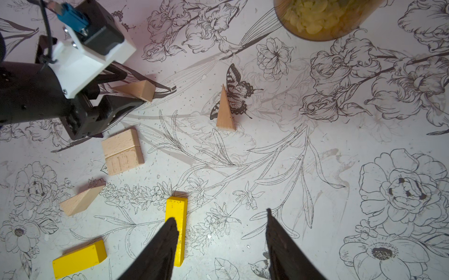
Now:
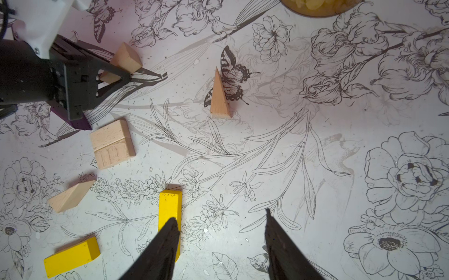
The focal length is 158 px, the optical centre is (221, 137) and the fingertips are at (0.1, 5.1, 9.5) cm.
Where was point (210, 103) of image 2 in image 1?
[216, 117]
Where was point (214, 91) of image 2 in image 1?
[220, 105]
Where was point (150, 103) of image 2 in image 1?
[159, 114]
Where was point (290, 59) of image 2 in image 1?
[291, 78]
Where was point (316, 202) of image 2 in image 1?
[314, 212]
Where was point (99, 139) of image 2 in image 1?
[110, 146]
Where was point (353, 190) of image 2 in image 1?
[348, 202]
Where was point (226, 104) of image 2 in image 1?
[231, 118]
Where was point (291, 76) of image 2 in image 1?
[291, 93]
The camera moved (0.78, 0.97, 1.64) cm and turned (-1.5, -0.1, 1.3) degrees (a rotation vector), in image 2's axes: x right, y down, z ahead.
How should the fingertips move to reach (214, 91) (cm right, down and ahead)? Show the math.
In image 1: (220, 105)
Lens distortion: small, but non-square pixels can throw off triangulation
Estimated depth ≈ 21.0 cm
Right of the camera ≈ -0.9 cm
Down from the camera ≈ -5.7 cm
From the fingertips = (right, down, depth) - fingertips = (-0.9, -5.7, 21.0) - (0.1, 5.1, 9.5) = (-1.0, -10.8, 11.5) cm
Is that point where the fingertips would close? no
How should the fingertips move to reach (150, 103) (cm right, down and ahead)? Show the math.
In image 1: (159, 114)
Lens distortion: small
Corrected for the turn = (159, 114) rotated by (1.5, 0.1, -1.3) degrees = (159, 111)
Parallax in x = 159 - 150 = 9 px, too small to triangulate
Estimated depth ≈ 25.7 cm
Right of the camera ≈ -11.5 cm
Down from the camera ≈ -5.1 cm
From the fingertips = (right, down, depth) - fingertips = (-11.5, -5.1, 25.7) - (0.1, 5.1, 9.5) = (-11.6, -10.2, 16.2) cm
Is that point where the fingertips would close? no
